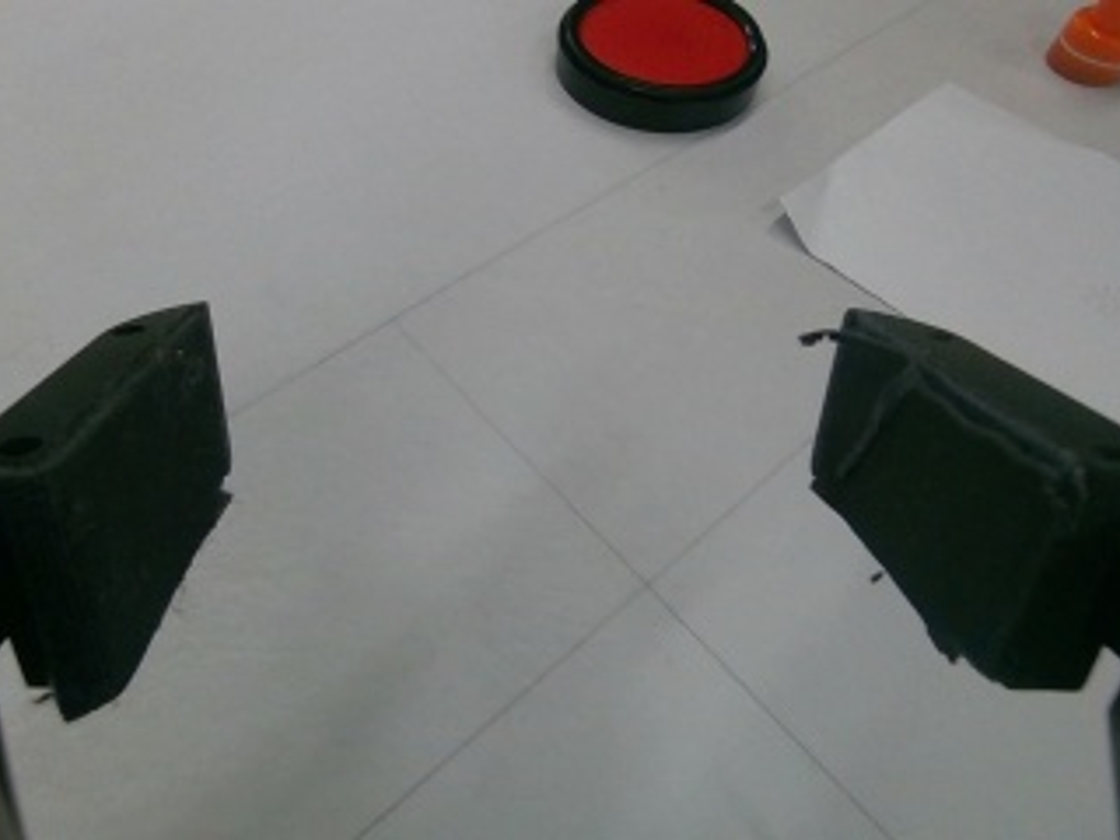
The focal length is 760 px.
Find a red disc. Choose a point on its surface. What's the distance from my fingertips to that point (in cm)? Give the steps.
Where the fingertips would meet: at (506, 387), depth ≈ 10.8 cm
Red disc: at (670, 43), depth ≈ 24.8 cm
Ahead = object depth - fingertip depth = 24.8 - 10.8 = 14.0 cm
Right of the fingertips ≈ 6.0 cm
Down from the fingertips ≈ -11.9 cm
Straight-line distance = √(ahead² + right² + down²) = √(14.0² + 6.0² + (-11.9)²) = 19.3 cm
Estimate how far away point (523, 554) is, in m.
0.16
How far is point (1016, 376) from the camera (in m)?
0.08
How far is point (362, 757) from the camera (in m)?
0.14
